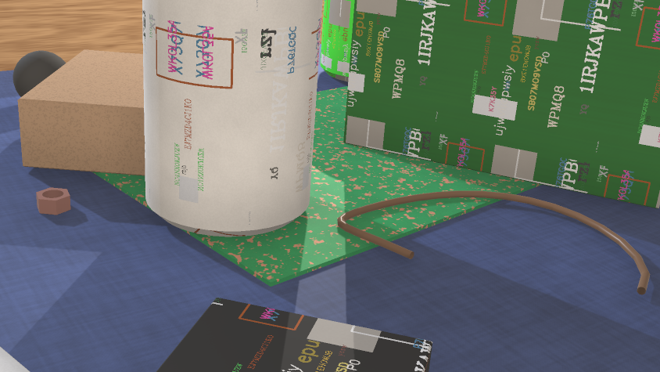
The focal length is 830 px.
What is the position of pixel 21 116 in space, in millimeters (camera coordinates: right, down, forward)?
(-178, -40, 482)

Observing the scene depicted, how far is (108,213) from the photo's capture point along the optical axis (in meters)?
0.449

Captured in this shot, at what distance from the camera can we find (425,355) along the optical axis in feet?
0.970

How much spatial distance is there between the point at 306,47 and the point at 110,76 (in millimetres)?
182

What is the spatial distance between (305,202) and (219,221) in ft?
0.172

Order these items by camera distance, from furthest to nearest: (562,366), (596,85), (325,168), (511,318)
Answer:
1. (325,168)
2. (596,85)
3. (511,318)
4. (562,366)

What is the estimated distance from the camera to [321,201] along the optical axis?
1.565 ft

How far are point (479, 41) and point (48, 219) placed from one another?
0.893ft

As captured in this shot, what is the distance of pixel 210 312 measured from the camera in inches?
12.30

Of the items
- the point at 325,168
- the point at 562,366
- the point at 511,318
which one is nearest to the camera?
the point at 562,366

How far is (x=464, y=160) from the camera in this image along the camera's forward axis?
0.540 metres

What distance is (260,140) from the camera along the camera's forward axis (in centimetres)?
40.5

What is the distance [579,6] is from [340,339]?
0.913 ft

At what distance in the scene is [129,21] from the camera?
1.038 meters

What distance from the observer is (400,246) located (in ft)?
1.431

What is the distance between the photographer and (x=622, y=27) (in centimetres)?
47.5

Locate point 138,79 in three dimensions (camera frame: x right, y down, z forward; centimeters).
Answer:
(-12.2, -6.8, 53.1)

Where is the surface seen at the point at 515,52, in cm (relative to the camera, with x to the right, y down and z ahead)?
(11.3, -8.1, 50.4)

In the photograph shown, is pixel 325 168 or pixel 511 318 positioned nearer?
pixel 511 318

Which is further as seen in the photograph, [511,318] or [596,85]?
[596,85]

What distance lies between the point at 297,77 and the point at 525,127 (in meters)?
0.177

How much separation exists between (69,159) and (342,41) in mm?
288
